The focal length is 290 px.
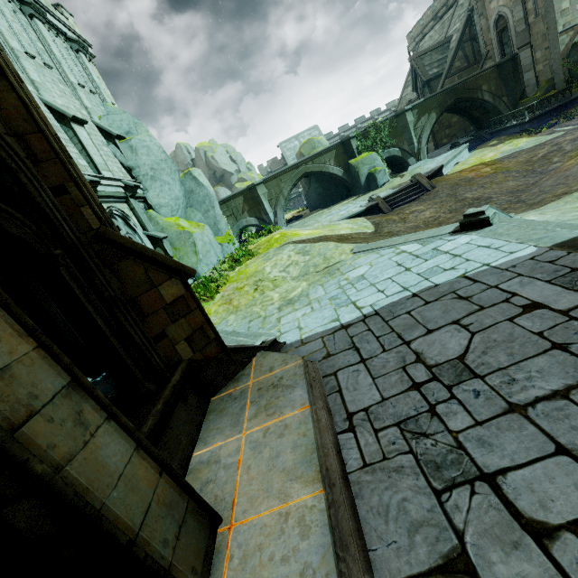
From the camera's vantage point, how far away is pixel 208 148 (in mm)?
55812

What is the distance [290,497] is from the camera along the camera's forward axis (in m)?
2.70

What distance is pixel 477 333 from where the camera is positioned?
3.98 meters

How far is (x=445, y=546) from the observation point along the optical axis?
7.05 feet

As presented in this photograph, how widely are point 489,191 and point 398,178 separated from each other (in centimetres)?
1146

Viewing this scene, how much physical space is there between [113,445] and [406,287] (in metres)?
5.59

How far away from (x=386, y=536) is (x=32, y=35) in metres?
20.3

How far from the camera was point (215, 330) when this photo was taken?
16.6 feet

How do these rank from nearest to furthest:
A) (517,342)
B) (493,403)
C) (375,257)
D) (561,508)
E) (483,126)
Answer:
(561,508)
(493,403)
(517,342)
(375,257)
(483,126)

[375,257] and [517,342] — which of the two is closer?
[517,342]

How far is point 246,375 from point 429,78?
131 ft

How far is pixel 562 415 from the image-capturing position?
2.59m

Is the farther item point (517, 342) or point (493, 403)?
point (517, 342)

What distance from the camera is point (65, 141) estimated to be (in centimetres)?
1094

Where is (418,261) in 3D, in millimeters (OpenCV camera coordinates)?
(3157, -671, 7039)

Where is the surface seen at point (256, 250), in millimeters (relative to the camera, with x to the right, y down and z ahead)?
(-1624, -1891, 14234)

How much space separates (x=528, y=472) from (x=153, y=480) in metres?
3.06

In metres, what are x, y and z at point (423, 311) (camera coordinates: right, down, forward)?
(2.34, 0.39, 5.04)

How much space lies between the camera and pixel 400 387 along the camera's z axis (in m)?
3.70

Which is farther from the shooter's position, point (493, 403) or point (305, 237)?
point (305, 237)

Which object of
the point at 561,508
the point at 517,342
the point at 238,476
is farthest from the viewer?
the point at 517,342

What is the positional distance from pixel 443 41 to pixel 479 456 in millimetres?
44178

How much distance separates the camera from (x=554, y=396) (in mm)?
2766
